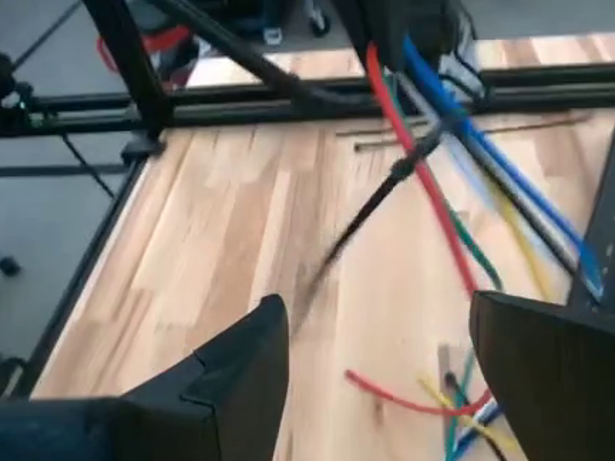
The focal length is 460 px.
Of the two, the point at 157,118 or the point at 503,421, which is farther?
the point at 157,118

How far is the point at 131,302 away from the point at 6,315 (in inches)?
54.04

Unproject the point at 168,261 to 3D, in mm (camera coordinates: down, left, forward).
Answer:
(33, 149, 509)

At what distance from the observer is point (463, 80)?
1.900 feet

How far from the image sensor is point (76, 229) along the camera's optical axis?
70.31 inches

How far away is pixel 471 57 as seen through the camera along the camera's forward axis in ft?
2.14

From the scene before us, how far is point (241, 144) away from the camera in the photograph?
0.62 meters

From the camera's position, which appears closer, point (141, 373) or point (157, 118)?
point (141, 373)

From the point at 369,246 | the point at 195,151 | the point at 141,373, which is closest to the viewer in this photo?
the point at 141,373

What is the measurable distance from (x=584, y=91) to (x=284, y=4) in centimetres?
238.2

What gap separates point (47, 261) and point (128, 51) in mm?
1363

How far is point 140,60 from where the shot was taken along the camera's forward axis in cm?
59.4

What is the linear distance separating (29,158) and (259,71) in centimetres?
196.7

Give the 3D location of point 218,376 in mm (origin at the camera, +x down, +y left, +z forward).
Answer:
(21, 13, 67)

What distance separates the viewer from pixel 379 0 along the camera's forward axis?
0.598 feet

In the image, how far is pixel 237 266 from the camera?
0.49 metres

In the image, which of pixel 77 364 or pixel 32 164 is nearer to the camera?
pixel 77 364

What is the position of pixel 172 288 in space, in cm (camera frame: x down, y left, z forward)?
(5.9, 13.7, 48.3)

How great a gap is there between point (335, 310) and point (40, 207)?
1.84 meters

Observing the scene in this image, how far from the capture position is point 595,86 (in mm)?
568

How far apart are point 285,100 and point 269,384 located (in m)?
0.60

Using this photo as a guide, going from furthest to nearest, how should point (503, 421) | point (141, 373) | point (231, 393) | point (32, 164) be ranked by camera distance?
point (32, 164) > point (141, 373) > point (503, 421) > point (231, 393)

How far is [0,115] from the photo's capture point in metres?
0.69
